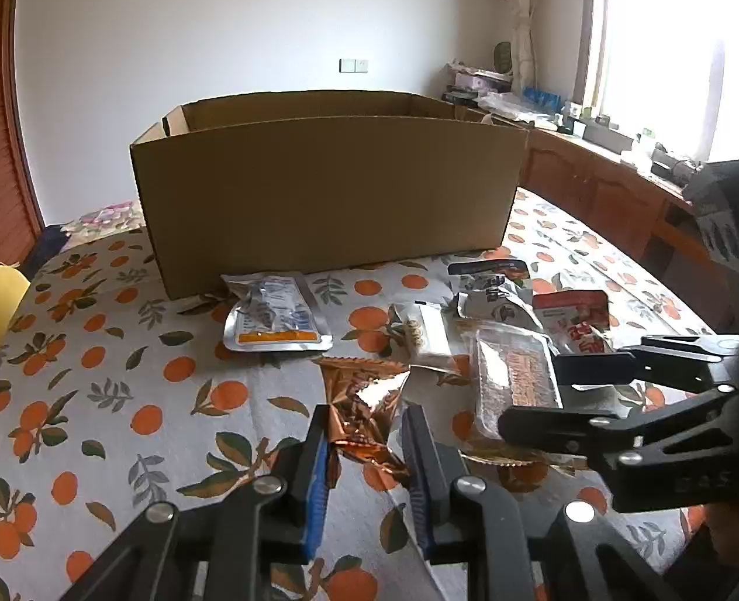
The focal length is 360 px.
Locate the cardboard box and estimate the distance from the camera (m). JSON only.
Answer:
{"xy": [327, 193], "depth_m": 0.242}

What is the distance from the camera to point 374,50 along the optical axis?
172.5 centimetres

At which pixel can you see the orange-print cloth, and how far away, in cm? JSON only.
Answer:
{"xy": [80, 404], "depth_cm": 16.2}

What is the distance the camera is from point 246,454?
0.156 metres

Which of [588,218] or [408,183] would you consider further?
[588,218]

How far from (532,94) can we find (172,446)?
2.237 meters

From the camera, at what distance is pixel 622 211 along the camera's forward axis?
1.151 meters

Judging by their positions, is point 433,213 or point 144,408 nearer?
point 144,408

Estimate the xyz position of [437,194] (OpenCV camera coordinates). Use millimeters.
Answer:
(54, -85, 275)

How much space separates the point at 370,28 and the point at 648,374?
2189mm

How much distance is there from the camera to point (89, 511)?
11.3 centimetres

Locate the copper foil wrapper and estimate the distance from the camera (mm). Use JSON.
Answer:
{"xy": [362, 404], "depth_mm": 115}

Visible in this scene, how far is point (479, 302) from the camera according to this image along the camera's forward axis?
247mm

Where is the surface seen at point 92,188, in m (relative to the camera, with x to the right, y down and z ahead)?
(-1.542, -0.661, 1.499)

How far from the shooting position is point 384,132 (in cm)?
22.6

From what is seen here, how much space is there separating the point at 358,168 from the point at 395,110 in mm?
261

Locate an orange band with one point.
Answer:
(277, 336)

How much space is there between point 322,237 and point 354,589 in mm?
225

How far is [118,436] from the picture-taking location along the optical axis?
5.96 inches

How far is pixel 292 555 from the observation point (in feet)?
0.202

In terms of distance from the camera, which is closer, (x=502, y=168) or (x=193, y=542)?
(x=193, y=542)
